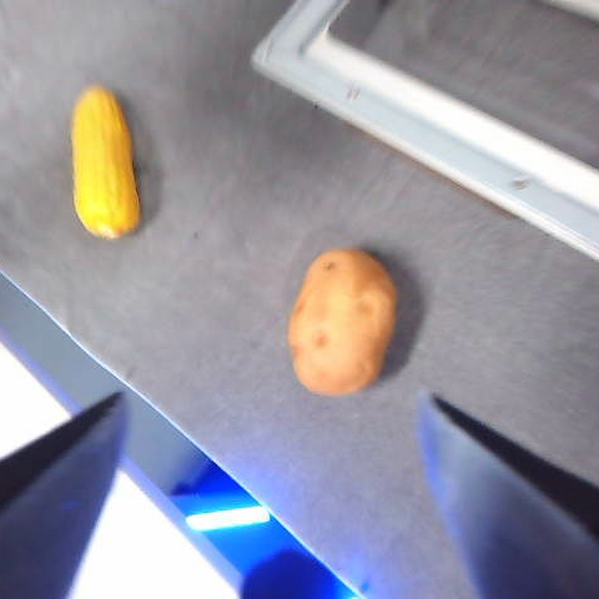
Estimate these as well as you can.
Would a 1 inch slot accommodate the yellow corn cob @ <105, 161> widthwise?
No.

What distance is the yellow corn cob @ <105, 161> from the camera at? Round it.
17 inches.

